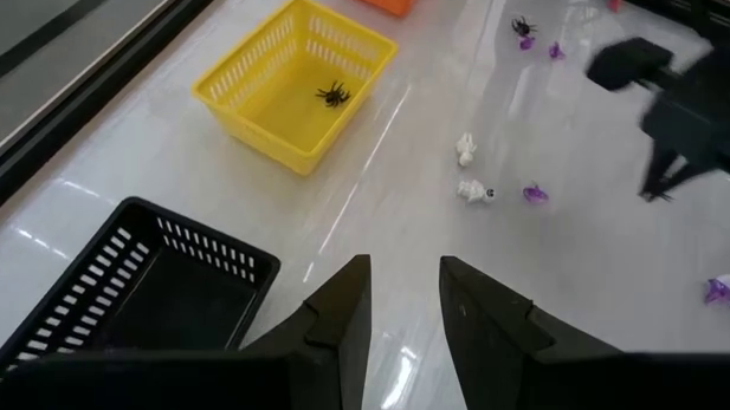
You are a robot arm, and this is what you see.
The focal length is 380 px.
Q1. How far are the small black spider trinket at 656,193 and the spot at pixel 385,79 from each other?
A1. Close to 27 cm.

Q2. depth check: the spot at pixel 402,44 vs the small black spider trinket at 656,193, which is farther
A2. The spot at pixel 402,44.

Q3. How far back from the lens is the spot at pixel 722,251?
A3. It's about 37 cm away.

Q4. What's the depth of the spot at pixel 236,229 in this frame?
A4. Around 31 cm.

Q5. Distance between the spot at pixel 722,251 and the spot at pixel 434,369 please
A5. About 32 cm.

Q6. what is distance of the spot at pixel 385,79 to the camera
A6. It's 40 cm away.

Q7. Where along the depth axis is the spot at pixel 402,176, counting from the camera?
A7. Around 35 cm.

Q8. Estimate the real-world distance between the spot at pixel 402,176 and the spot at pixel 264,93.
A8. Around 15 cm.

